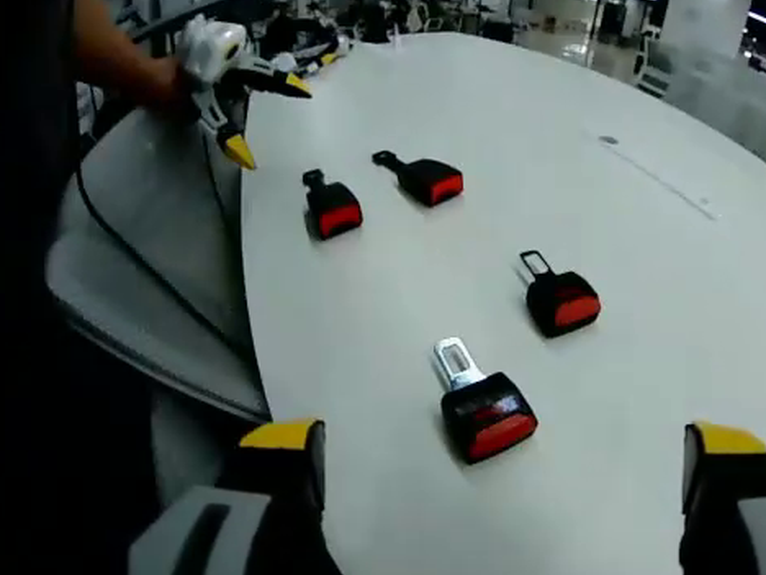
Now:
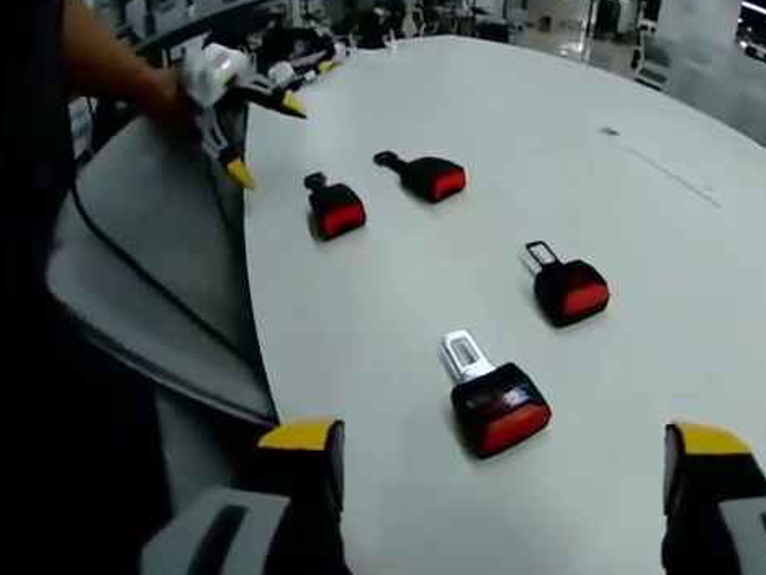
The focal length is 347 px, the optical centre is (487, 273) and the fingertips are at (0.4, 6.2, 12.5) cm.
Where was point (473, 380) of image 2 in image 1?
[463, 388]
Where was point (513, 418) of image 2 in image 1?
[501, 427]
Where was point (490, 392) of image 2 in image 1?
[479, 400]
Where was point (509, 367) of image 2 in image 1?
[499, 377]
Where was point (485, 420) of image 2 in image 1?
[474, 427]
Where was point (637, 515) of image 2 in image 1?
[625, 521]
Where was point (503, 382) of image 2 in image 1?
[492, 391]
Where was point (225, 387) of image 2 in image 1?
[220, 384]
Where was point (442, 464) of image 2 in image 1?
[430, 468]
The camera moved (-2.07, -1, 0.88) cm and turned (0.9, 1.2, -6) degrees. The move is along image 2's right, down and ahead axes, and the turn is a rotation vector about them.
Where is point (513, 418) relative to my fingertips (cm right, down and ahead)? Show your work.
Same point in image 1: (501, 427)
Lens distortion: small
Without the rotation = (501, 427) rotated by (-0.9, -1.2, 6) degrees = (477, 434)
Parallax in x = 477 - 513 = -36 px
Pixels from centre = 477 - 487 = -10 px
Depth = (focal length * move right - pixels from centre * move ahead) / parallax = (347 * (-2.07) - (-10) * 0.88) / (-36) = (-718.29 - (-8.8)) / (-36) = -709.49 / (-36) = 19.7 cm
Right of the camera ≈ 1.5 cm
Down from the camera ≈ 8.8 cm
From the fingertips = (right, down, depth) - fingertips = (1.5, 8.8, 19.7) - (0.4, 6.2, 12.5) = (1.1, 2.6, 7.2) cm
Between the fingers? no
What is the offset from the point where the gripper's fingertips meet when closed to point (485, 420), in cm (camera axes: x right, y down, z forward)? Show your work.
Same point in image 1: (474, 427)
Lens distortion: small
Without the rotation = (474, 427) rotated by (-0.9, -1.2, 6) degrees = (450, 431)
Parallax in x = 450 - 485 = -35 px
Pixels from centre = 450 - 487 = -37 px
Depth = (focal length * move right - pixels from centre * move ahead) / parallax = (347 * (-2.07) - (-37) * 0.88) / (-35) = (-718.29 - (-32.56)) / (-35) = -685.73 / (-35) = 19.6 cm
Right of the camera ≈ -0.2 cm
Down from the camera ≈ 8.8 cm
From the fingertips = (right, down, depth) - fingertips = (-0.2, 8.8, 19.6) - (0.4, 6.2, 12.5) = (-0.6, 2.6, 7.1) cm
Between the fingers? no
